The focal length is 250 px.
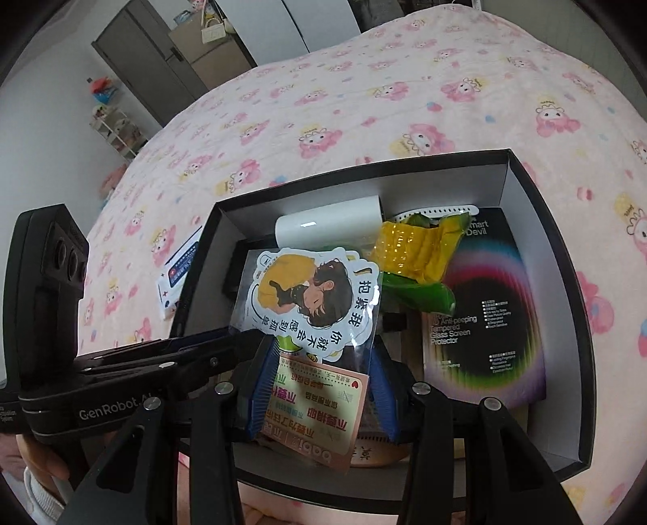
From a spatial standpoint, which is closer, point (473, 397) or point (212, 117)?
point (473, 397)

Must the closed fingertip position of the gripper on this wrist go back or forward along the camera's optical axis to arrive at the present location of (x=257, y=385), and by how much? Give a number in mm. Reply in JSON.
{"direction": "back", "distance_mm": 49}

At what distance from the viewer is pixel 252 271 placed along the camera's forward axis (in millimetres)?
169

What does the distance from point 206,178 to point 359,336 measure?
47.8 cm

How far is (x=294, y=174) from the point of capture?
1.186ft

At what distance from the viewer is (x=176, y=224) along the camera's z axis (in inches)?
16.55

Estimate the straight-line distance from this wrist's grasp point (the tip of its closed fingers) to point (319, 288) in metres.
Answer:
0.031

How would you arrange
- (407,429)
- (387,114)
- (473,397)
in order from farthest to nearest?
1. (387,114)
2. (473,397)
3. (407,429)

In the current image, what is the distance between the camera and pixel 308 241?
0.222 metres

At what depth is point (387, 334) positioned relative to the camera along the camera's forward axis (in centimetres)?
18.0

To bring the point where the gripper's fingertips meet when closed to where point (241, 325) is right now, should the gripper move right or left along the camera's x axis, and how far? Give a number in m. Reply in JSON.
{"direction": "left", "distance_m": 0.053}

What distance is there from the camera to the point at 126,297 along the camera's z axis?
0.394 m

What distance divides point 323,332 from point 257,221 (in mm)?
174

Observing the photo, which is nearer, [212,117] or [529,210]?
[529,210]

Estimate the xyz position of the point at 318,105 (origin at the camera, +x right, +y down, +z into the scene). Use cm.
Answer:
(-0.5, -36.9, 44.6)

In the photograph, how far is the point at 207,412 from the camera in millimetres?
63

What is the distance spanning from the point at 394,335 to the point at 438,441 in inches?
5.15

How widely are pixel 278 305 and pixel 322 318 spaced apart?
0.032 m

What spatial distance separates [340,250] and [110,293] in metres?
0.583

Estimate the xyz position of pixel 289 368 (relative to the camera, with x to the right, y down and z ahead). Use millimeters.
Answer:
(-17, 49, 126)

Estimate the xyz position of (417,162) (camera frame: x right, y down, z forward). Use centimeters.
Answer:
(7.8, -9.2, 17.6)

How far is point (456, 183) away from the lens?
0.609 ft

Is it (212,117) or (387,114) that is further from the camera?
(212,117)

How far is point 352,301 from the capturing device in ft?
0.393

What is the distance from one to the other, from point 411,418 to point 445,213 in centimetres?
19.5

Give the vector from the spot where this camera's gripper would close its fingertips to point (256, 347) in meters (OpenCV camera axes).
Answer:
(-0.037, 0.004, 0.004)

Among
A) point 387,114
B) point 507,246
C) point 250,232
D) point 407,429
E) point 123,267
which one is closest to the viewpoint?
point 407,429
